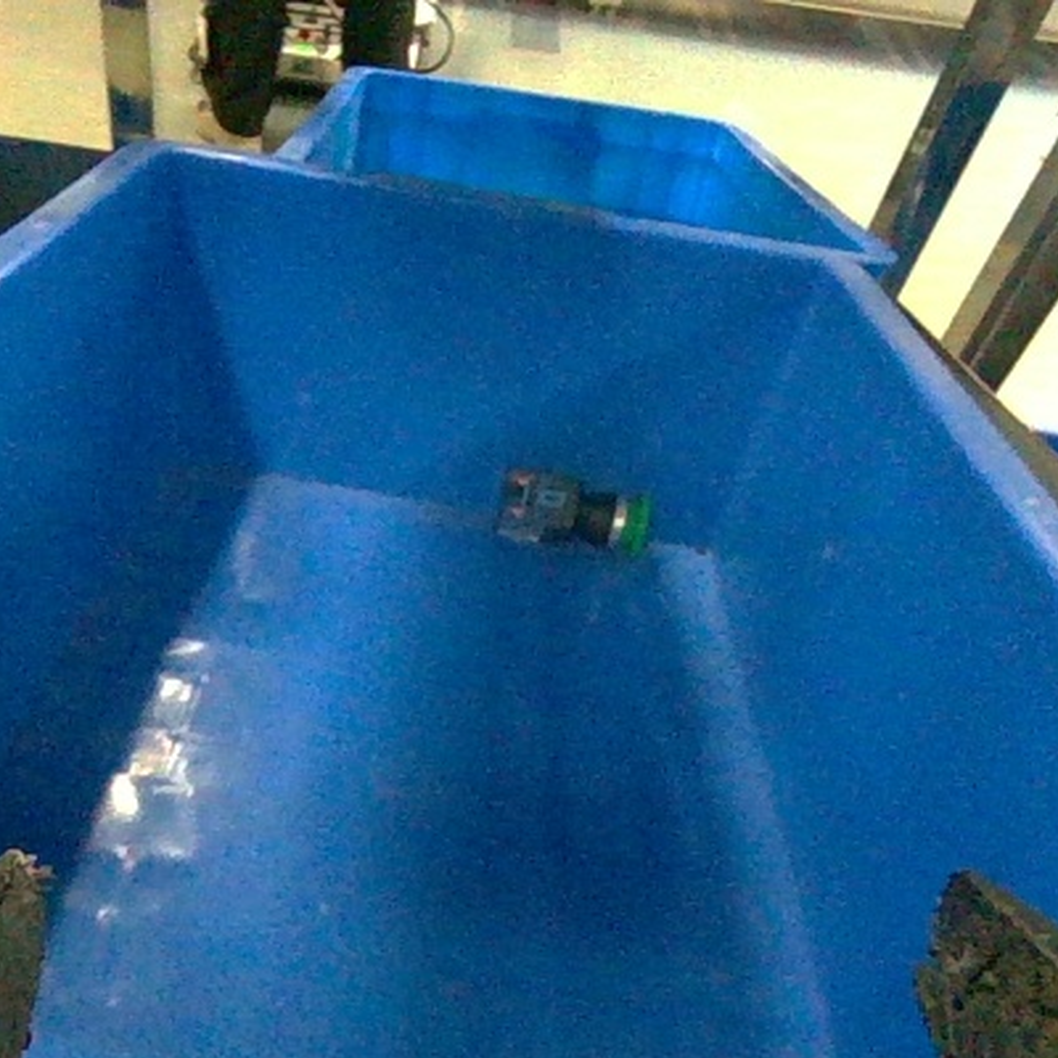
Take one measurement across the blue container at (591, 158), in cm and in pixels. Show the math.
Actual size ≈ 33.7 cm
Edges: (322, 107), (831, 204)
Apparent size = √((831 − 322)² + (204 − 107)²) = 518 px
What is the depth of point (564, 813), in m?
0.434
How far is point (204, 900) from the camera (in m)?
0.375
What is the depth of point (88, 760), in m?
0.419
